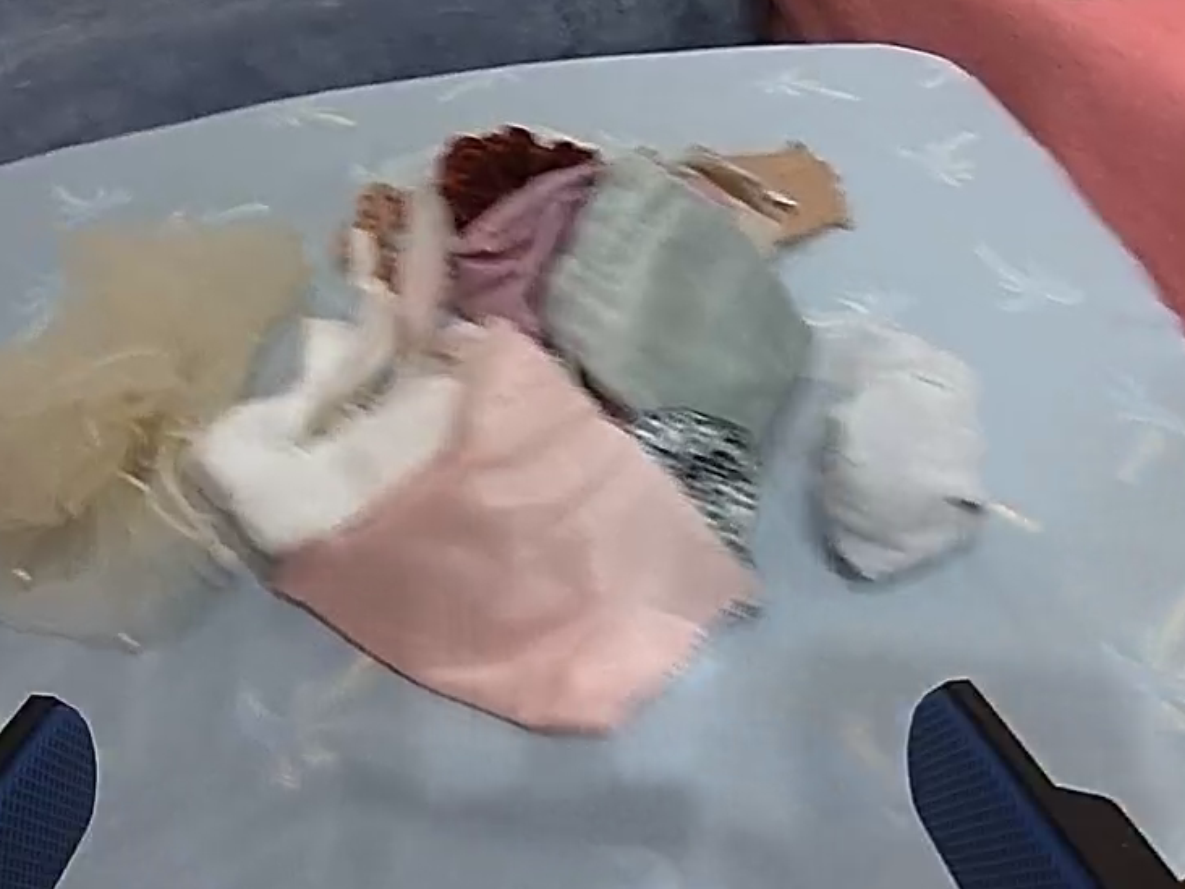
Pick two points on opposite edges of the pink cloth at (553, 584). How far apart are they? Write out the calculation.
Real size ≈ 9.0 cm
Endpoints: (416, 475), (669, 676)
Size in the image = √((669 - 416)² + (676 - 475)²) = 323 px
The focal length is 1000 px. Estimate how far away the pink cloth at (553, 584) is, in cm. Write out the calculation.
Depth = focal length × real size / size in the image = 1000 × 9.0 / 323 = 27.9 cm
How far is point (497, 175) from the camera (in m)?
0.380
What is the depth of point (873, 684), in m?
0.256
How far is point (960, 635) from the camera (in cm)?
26.3
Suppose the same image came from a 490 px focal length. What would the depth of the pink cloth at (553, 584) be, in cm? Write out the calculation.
Depth = focal length × real size / size in the image = 490 × 9.0 / 323 = 13.7 cm
